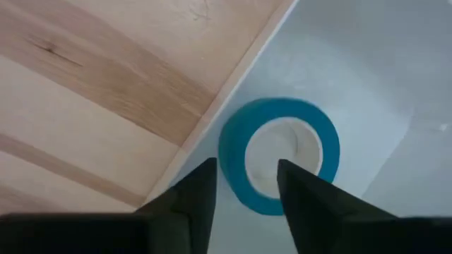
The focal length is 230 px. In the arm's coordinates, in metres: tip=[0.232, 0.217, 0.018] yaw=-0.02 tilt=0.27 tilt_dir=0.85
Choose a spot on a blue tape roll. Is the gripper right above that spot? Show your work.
Blue tape roll: pixel (264, 109)
Spot straight below the gripper: (245, 163)
Offset right in the image ≈ 0.009 m
Offset up in the image ≈ 0.026 m
Image right, in the arm's axes = (cos(yaw), sin(yaw)) = (cos(-0.02), sin(-0.02)) = (1.000, -0.020)
Image up, in the arm's axes = (-sin(yaw), cos(yaw)) = (0.020, 1.000)
Move = offset right · image right + offset up · image up = 0.009 · (1.000, -0.020) + 0.026 · (0.020, 1.000) = (0.010, 0.026) m
Goal = tip + move = (0.232, 0.217) + (0.010, 0.026) = (0.242, 0.243) m
Length of the move = √(0.010² + 0.026²) = 0.028 m
Lined up (within 0.02 m)? 0.028 ≥ 0.02, so no
